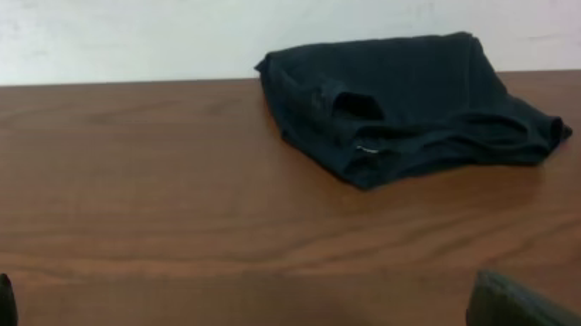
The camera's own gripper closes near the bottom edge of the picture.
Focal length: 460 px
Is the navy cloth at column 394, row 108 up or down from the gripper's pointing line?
Down
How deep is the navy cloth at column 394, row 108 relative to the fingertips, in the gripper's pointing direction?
Roughly 369mm
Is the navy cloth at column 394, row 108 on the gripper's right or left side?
Right
